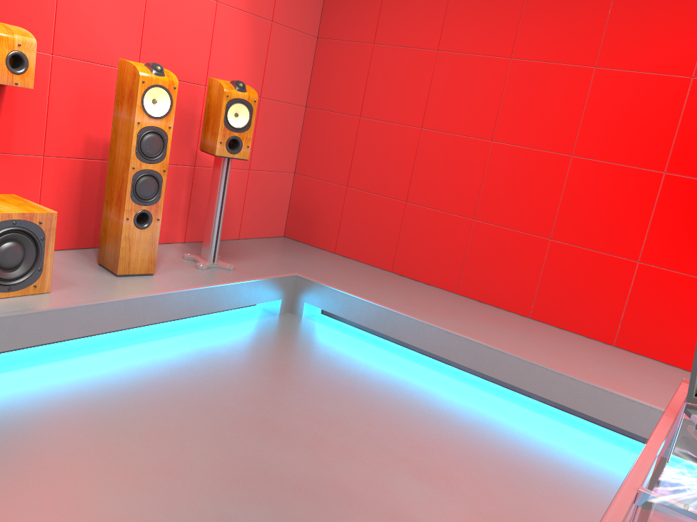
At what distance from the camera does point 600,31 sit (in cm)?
353

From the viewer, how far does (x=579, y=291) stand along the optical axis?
3697 millimetres

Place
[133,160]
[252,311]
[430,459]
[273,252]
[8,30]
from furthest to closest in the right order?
1. [273,252]
2. [252,311]
3. [133,160]
4. [8,30]
5. [430,459]

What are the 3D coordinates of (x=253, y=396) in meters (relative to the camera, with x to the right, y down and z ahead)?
(-0.41, 0.58, 2.69)

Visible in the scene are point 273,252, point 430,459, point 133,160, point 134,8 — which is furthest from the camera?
point 273,252

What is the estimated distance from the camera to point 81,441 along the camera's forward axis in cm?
213

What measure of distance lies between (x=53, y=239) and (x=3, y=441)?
3.09 feet

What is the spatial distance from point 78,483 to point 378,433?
116 cm

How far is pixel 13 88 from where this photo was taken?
297cm

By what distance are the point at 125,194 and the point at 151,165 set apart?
0.63ft

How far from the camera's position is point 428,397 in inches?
120

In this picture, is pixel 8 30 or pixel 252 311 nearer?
pixel 8 30

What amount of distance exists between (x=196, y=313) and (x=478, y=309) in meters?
1.68

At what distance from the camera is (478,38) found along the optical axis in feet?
12.9

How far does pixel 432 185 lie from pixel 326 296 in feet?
3.55

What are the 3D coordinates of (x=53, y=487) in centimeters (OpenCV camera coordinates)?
(-87, 67, 187)

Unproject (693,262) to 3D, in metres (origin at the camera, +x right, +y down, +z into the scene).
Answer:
(1.82, 0.01, 3.36)

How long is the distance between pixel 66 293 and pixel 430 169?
2388 mm

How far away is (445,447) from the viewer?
2579mm

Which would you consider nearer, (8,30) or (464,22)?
(8,30)

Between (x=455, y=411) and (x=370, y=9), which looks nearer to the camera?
(x=455, y=411)

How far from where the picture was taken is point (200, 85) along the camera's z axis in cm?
387

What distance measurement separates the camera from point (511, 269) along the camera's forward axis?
3.92 m
